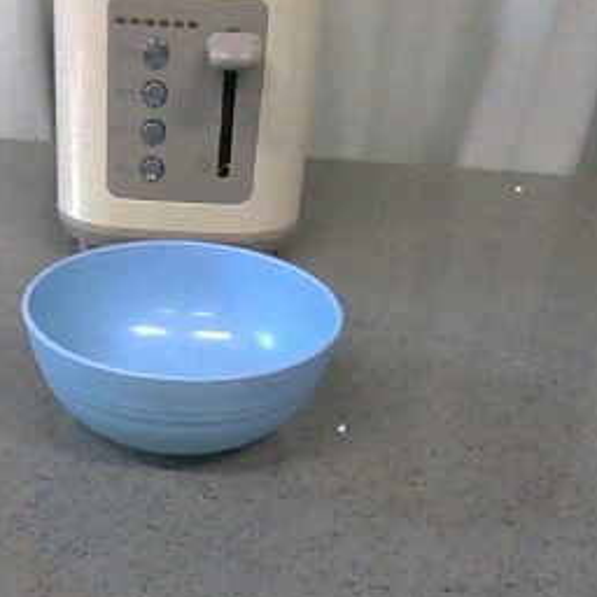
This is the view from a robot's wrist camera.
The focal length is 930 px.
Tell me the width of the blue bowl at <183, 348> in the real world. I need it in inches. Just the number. 4.6
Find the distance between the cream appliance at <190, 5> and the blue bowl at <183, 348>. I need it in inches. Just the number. 7.4
